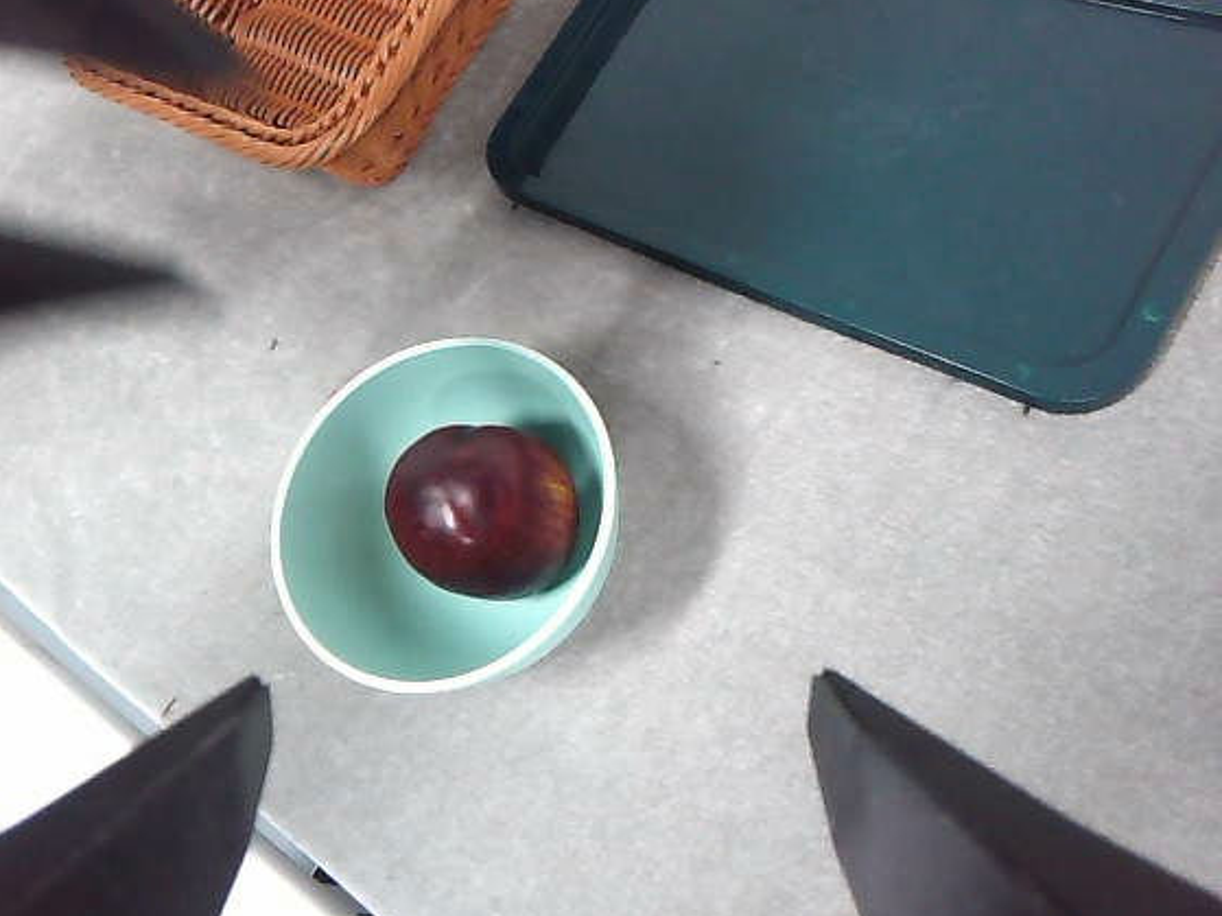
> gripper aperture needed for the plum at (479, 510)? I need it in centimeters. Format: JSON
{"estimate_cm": 6.3}
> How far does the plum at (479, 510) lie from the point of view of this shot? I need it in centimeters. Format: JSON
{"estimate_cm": 30.6}
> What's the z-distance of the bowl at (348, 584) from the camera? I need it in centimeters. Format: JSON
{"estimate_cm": 33.4}
